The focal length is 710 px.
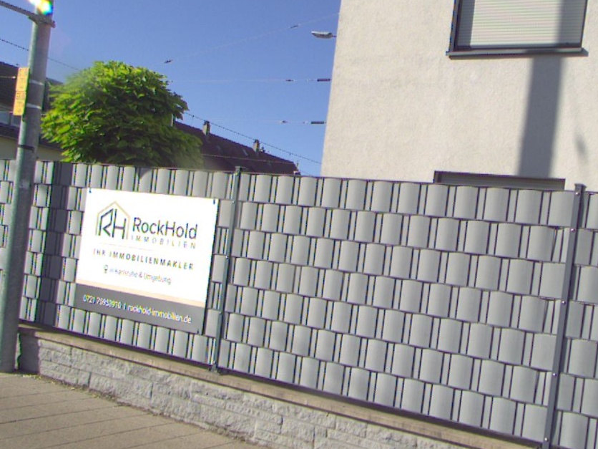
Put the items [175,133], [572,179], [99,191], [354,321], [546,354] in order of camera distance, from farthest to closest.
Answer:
[175,133], [572,179], [99,191], [354,321], [546,354]

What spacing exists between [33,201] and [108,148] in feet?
6.94

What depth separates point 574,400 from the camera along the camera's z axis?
3768 mm

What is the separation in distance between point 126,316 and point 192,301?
27.8 inches

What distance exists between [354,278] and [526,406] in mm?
1386

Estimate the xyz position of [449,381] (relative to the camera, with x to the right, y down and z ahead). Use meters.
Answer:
(0.93, 0.93, 4.23)

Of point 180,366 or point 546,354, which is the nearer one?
point 546,354

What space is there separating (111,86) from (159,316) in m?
4.26

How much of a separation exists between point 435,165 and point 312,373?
5.38 metres

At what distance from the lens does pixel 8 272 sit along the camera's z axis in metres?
6.42

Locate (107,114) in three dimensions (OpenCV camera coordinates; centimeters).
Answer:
(-224, -124, 881)

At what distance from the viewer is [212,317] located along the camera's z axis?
5.34 metres

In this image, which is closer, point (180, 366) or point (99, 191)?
point (180, 366)

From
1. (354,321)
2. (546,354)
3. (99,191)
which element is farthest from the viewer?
(99,191)

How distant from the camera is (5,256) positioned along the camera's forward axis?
21.9ft

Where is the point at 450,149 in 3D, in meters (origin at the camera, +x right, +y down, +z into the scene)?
(2.05, -0.97, 9.44)

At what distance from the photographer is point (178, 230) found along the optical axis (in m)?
5.60

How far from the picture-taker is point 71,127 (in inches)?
357

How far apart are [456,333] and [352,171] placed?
6.19 meters

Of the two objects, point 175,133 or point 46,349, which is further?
point 175,133

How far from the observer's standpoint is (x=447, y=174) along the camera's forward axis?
31.4 feet

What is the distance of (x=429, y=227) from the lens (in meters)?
4.41

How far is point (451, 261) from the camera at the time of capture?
14.1ft
